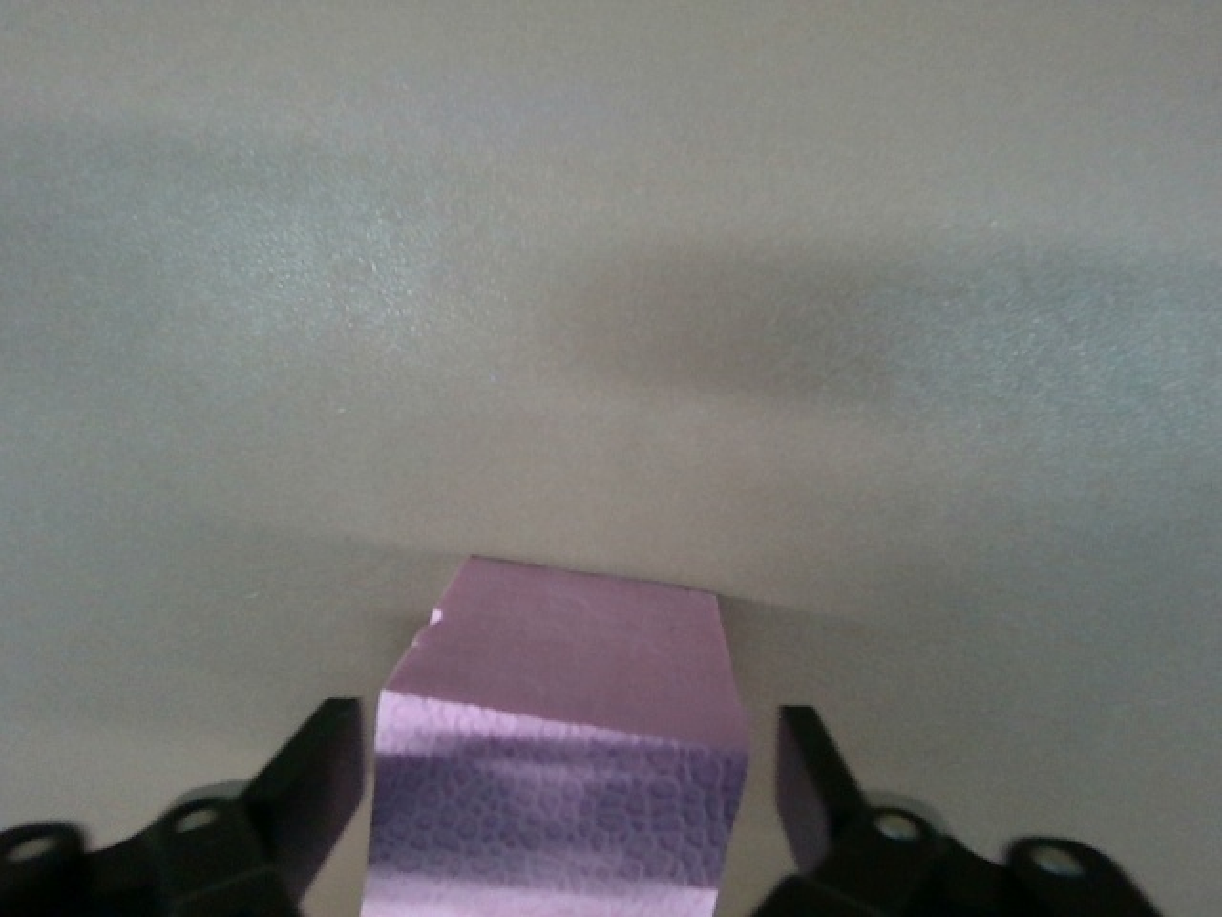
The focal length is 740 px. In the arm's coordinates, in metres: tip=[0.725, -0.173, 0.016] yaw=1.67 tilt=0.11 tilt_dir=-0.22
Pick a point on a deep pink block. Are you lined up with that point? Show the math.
Deep pink block: at (562, 744)
Where the gripper would land: (570, 746)
Error right in the picture ≈ 0.004 m
Error up in the picture ≈ 0.026 m
Picture right, in the arm's axes = (cos(yaw), sin(yaw)) = (cos(1.67), sin(1.67)) = (-0.099, 0.995)
Picture up, in the arm's axes = (-sin(yaw), cos(yaw)) = (-0.995, -0.099)
Move = error right × picture right + error up × picture up = 0.004 × (-0.099, 0.995) + 0.026 × (-0.995, -0.099) = (-0.026, 0.001) m
New position = tip + move = (0.725, -0.173) + (-0.026, 0.001) = (0.699, -0.172) m
Distance to move = √((-0.026)² + 0.001²) = 0.026 m
Lined up (within 0.02 m)? 0.026 ≥ 0.02, so no
